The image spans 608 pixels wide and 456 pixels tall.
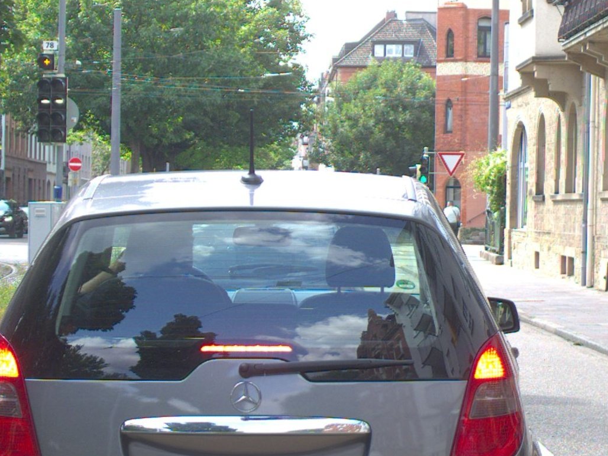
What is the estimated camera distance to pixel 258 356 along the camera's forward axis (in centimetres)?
590

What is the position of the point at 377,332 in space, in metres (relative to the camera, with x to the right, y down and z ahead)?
(0.21, 0.30, 5.88)

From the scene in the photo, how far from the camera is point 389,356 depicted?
6026mm

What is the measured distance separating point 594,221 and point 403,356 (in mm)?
36015

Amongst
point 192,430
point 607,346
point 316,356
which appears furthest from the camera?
point 607,346

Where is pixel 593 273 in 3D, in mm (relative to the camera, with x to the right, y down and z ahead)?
(5906, 925, 41256)

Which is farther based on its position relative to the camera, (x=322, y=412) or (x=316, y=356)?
(x=316, y=356)

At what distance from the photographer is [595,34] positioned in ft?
119

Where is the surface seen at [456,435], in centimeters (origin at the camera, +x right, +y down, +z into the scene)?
(42, 57, 559)

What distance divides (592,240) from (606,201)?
238 cm

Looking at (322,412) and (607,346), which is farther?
(607,346)

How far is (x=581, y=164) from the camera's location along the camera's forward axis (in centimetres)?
4343

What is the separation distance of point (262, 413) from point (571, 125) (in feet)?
132

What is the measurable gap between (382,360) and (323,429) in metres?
0.30

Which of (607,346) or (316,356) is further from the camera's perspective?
(607,346)

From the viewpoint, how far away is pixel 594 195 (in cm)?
4129

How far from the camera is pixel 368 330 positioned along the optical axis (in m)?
5.76

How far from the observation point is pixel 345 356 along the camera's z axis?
19.7 ft

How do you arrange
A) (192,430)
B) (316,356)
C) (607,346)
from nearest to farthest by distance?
(192,430) → (316,356) → (607,346)

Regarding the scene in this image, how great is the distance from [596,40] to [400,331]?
102ft

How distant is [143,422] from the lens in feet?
18.2

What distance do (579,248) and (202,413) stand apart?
38.3 m

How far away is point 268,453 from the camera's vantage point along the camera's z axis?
554cm
